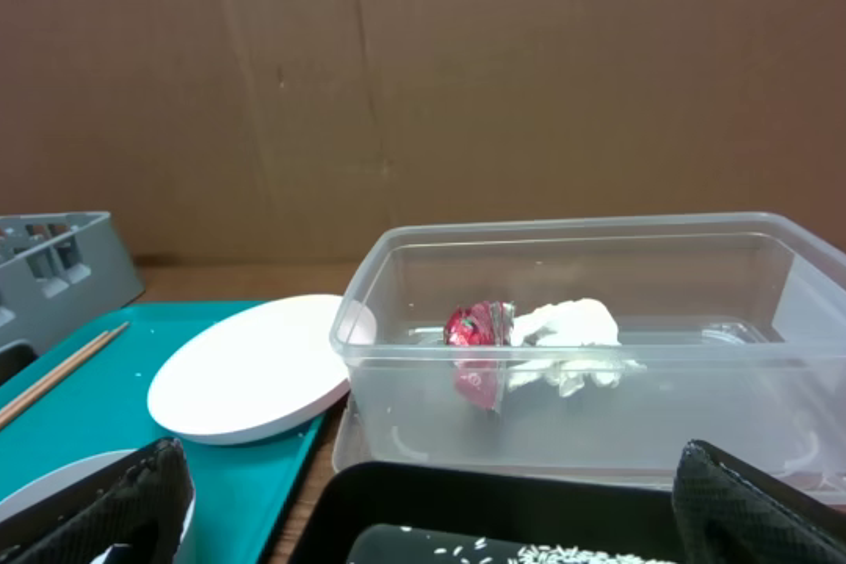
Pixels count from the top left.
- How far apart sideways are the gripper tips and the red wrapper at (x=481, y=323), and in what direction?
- 4.0 cm to the right
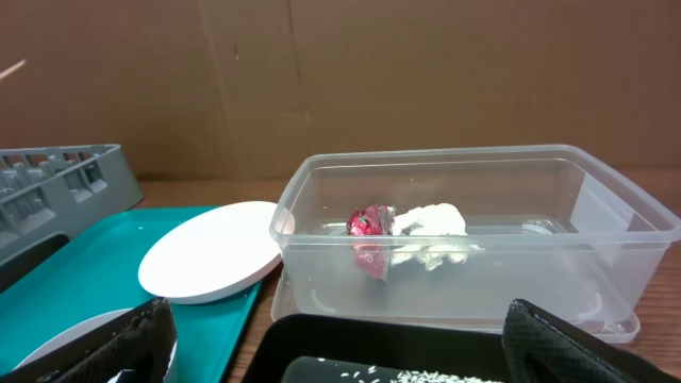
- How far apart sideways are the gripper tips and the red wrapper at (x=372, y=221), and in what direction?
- 3.9 cm to the right
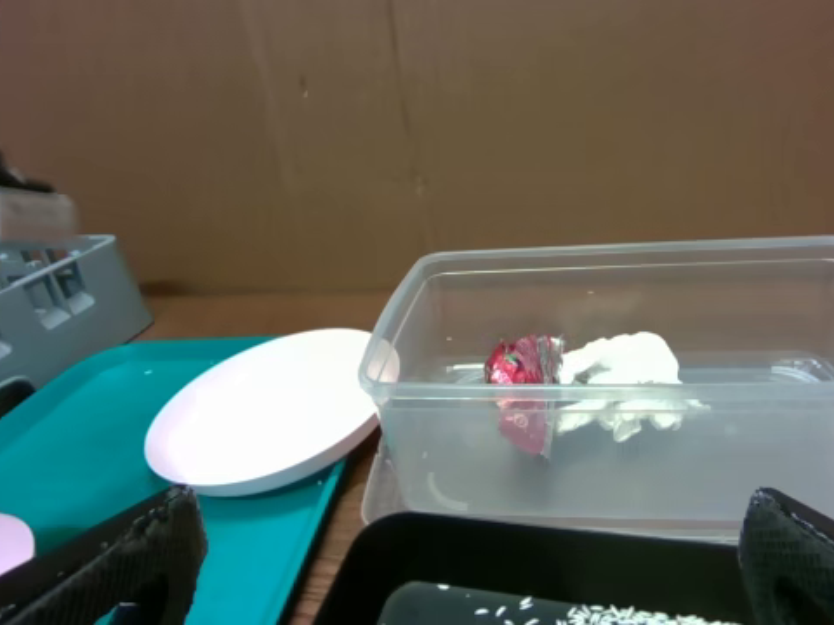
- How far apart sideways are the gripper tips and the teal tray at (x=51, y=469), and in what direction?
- 30.7 cm to the left
